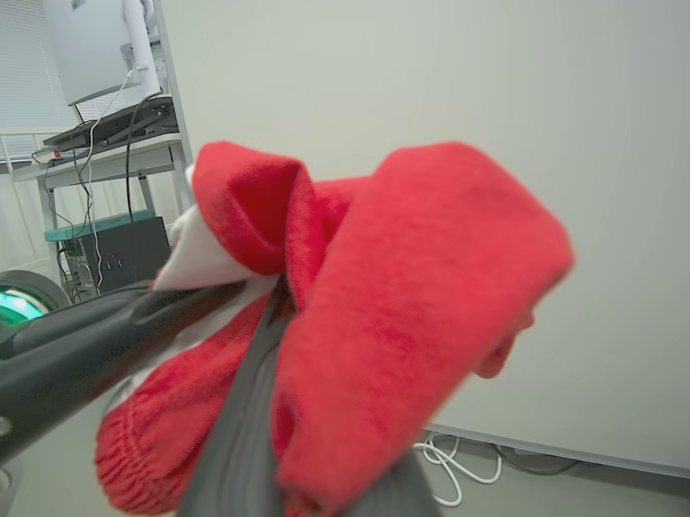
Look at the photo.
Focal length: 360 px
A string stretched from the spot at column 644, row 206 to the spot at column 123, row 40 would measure 1.336m.
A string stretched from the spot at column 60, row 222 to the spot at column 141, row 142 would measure 0.900m.
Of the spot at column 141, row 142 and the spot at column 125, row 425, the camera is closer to the spot at column 125, row 425.
